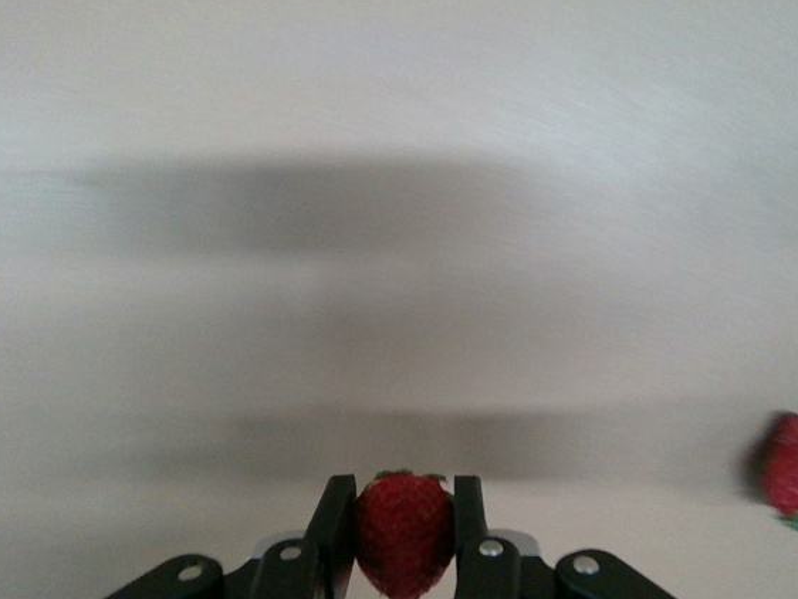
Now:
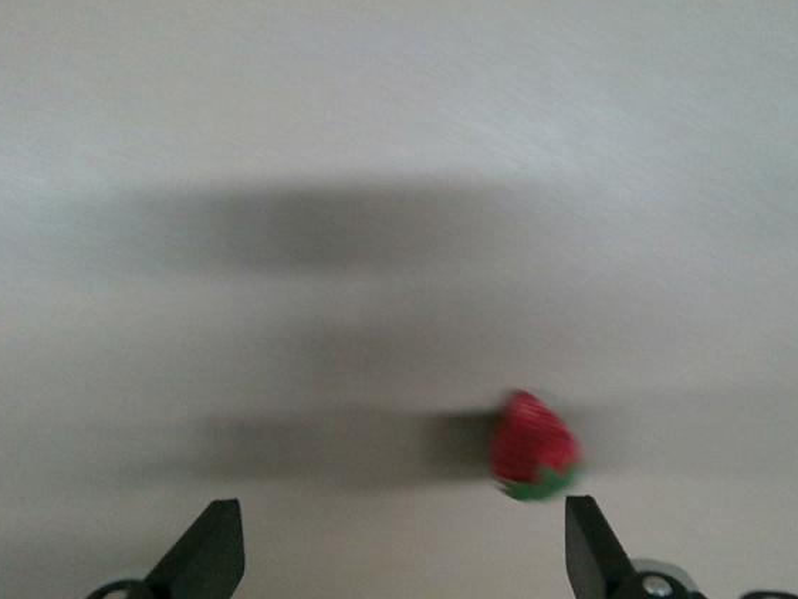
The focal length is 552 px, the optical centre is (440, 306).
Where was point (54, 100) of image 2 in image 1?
[330, 85]
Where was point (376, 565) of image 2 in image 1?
hidden
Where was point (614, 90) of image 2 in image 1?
out of view
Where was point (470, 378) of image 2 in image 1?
[741, 398]
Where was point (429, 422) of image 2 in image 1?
[690, 442]
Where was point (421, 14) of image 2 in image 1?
[749, 4]
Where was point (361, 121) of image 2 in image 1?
[665, 120]
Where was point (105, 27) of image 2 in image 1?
[396, 8]
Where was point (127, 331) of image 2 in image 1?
[378, 336]
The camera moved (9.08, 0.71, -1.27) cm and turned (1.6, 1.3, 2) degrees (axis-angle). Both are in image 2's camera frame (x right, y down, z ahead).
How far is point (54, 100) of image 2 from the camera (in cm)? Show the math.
Same point in image 1: (330, 85)
Lens distortion: small
Corrected for the turn = (330, 85) rotated by (-1.6, -1.3, -2) degrees = (311, 106)
Disparity in x = 311 - 54 = 257 px
Pixels from centre = 311 - 440 = -129 px
Depth = (focal length * move right - pixels from centre * move ahead) / disparity = (552 * 9.08 - (-129) * (-1.27)) / 257 = (5012.16 - 163.83) / 257 = 4848.33 / 257 = 18.9 cm
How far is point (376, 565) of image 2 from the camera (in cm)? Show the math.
Same point in image 1: hidden, so can't triangulate
Depth by eye ≈ 22.1 cm
